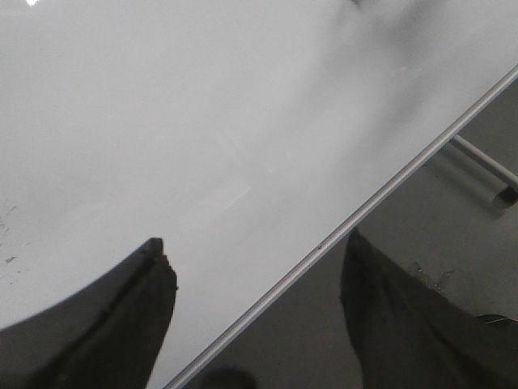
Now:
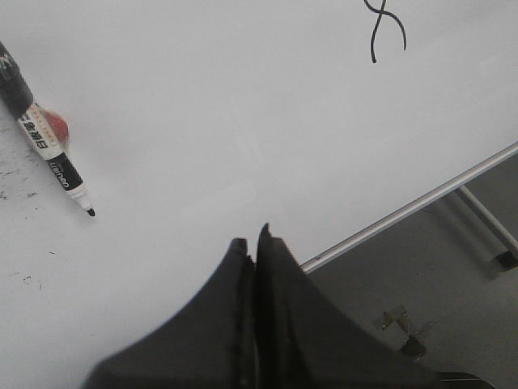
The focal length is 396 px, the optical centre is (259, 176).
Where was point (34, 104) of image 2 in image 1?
out of view
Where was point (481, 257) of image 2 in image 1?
[484, 198]
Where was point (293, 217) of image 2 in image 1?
[283, 215]
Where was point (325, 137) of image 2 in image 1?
[297, 130]
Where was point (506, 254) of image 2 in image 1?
[507, 190]
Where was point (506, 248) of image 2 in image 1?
[506, 184]
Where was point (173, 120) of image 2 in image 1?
[138, 151]
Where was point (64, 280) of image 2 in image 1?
hidden
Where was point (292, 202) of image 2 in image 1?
[279, 200]
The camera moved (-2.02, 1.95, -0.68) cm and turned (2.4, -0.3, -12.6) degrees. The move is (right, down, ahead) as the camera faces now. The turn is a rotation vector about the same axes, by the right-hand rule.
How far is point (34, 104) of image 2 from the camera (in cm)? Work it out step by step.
Match in image 1: out of view, so can't triangulate
Depth ≈ 27.5 cm
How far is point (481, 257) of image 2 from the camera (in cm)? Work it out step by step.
Match in image 1: (484, 198)
Lens distortion: small
With the camera's turn undone = (484, 198) rotated by (-2.4, 0.3, 12.6) degrees = (476, 264)
Disparity in y = 264 - 257 = 7 px, too small to triangulate
Depth ≈ 121.5 cm
